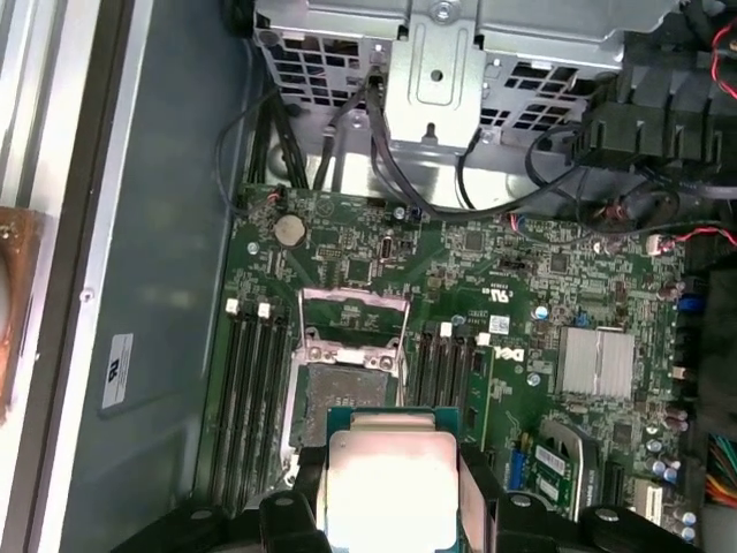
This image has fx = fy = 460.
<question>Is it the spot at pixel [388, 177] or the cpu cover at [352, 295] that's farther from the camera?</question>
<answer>the spot at pixel [388, 177]</answer>
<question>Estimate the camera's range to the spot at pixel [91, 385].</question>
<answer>0.174 m</answer>
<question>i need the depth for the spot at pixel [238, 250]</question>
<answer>0.306 m</answer>
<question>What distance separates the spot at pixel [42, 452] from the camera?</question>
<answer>0.149 m</answer>
